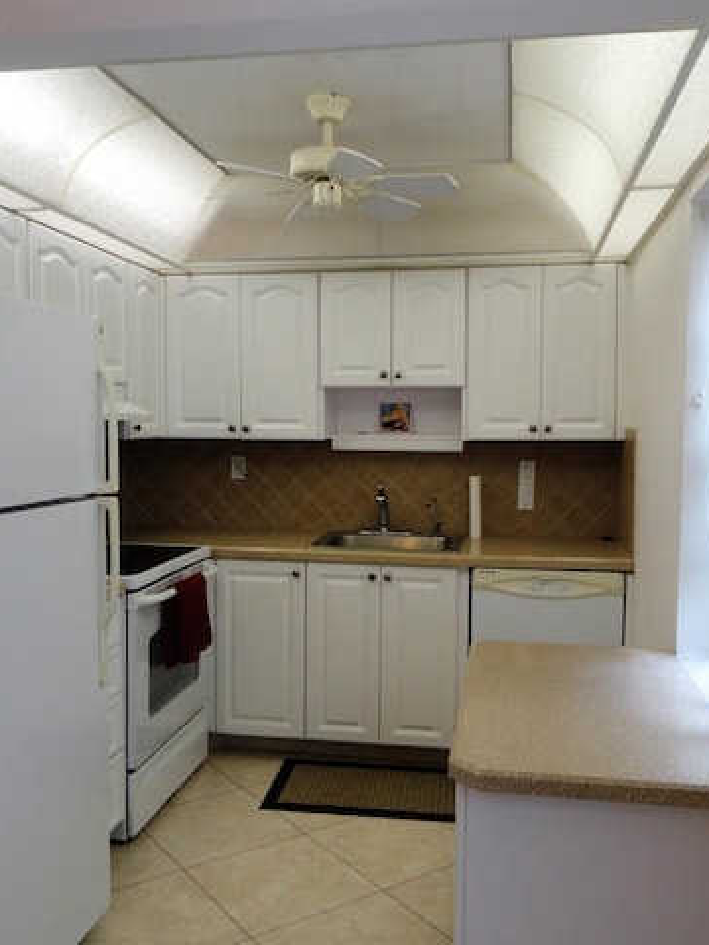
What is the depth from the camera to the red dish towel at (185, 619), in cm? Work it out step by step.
Edge pixels: (182, 578), (189, 664)
True span across the view: about 33.3 cm
Apparent span = sqrt((189 - 182)^2 + (664 - 578)^2) = 86 px
Focal length: about 770 px
Depth = focal length * true span / apparent span = 770 * 33.3 / 86 = 298.2 cm
